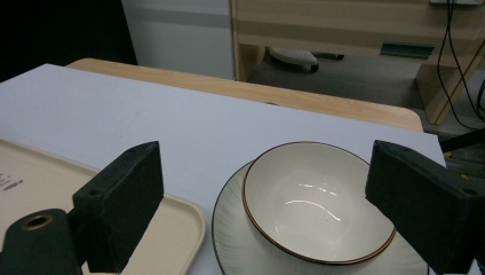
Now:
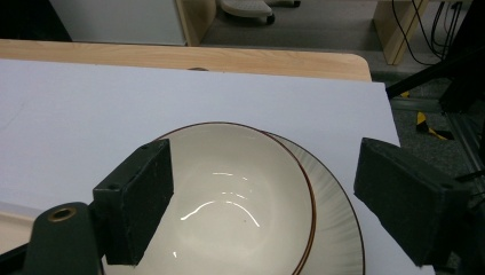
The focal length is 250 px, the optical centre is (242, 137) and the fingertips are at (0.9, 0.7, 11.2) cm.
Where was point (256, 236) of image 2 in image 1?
[337, 232]
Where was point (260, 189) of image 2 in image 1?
[340, 197]
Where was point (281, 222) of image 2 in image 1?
[359, 223]
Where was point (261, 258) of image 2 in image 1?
[342, 247]
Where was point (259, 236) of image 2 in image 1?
[339, 232]
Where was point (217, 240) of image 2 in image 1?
[305, 230]
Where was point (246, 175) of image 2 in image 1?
[330, 185]
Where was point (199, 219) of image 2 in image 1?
[290, 213]
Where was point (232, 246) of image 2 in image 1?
[318, 237]
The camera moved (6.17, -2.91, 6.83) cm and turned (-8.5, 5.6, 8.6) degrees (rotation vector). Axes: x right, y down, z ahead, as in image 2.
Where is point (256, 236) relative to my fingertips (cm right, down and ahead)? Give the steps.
Same point in image 1: (337, 232)
Lens distortion: small
Corrected for the turn = (337, 232) rotated by (8.5, -5.6, -8.6) degrees = (316, 177)
Parallax in x = 316 - 256 = 60 px
Pixels from centre = 316 - 242 = 74 px
Depth = (focal length × move right - pixels from centre × move ahead) / parallax = (250 × 6.17 - 74 × 6.83) / 60 = (1542.5 - 505.42) / 60 = 1037.08 / 60 = 17.3 cm
Right of the camera = (x - centre x) × depth / focal length = (256 - 242) × 17.3 / 250 = 1.0 cm
Down from the camera = (y - centre y) × depth / focal length = (236 - 137) × 17.3 / 250 = 6.9 cm
Offset = (right, down, depth) - fingertips = (1.0, 6.9, 17.3) - (0.9, 0.7, 11.2) = (0.1, 6.2, 6.1) cm
Between the fingers? no
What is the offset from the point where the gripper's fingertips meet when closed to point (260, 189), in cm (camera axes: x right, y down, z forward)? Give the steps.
Same point in image 1: (340, 197)
Lens distortion: small
Corrected for the turn = (340, 197) rotated by (8.5, -5.6, -8.6) degrees = (316, 145)
Parallax in x = 316 - 260 = 56 px
Pixels from centre = 316 - 242 = 74 px
Depth = (focal length × move right - pixels from centre × move ahead) / parallax = (250 × 6.17 - 74 × 6.83) / 56 = (1542.5 - 505.42) / 56 = 1037.08 / 56 = 18.5 cm
Right of the camera = (x - centre x) × depth / focal length = (260 - 242) × 18.5 / 250 = 1.3 cm
Down from the camera = (y - centre y) × depth / focal length = (189 - 137) × 18.5 / 250 = 3.8 cm
Offset = (right, down, depth) - fingertips = (1.3, 3.8, 18.5) - (0.9, 0.7, 11.2) = (0.4, 3.1, 7.3) cm
Between the fingers? no
